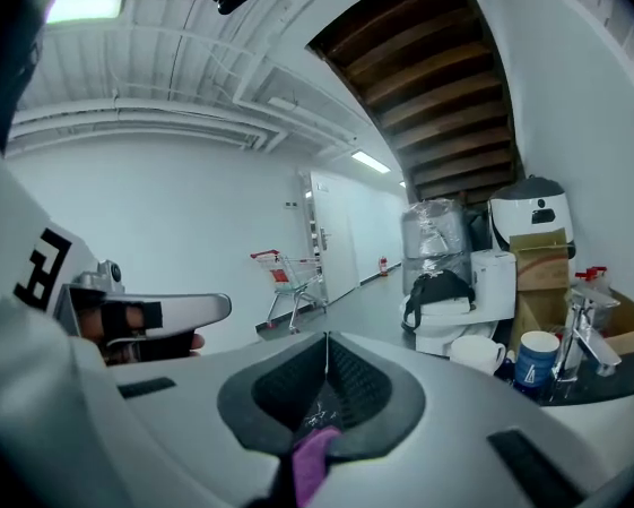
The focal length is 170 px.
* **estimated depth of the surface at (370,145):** 2.60 m
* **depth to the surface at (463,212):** 1.06 m
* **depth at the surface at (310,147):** 2.42 m
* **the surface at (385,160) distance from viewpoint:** 3.14 m
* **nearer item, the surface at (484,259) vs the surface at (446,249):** the surface at (484,259)
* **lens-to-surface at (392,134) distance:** 1.44 m
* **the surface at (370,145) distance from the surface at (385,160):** 0.75 m
